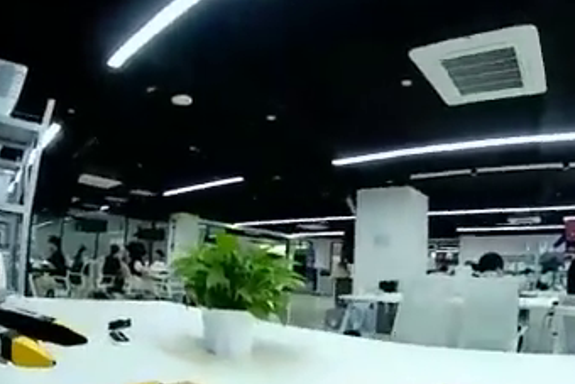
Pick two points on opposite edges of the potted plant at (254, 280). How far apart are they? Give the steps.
Real size ≈ 27.1 cm
Edge pixels: (203, 311), (287, 261)
Size in pixels = √((287 - 203)² + (311 - 261)²) = 98 px
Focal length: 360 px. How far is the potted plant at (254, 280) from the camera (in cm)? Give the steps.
Depth = focal length × real size / size in pixels = 360 × 27.1 / 98 = 99.6 cm
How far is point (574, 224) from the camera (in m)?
2.591
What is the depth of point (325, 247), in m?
5.486
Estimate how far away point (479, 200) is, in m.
5.267
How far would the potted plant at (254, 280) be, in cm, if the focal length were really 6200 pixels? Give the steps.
Depth = focal length × real size / size in pixels = 6200 × 27.1 / 98 = 1714.5 cm
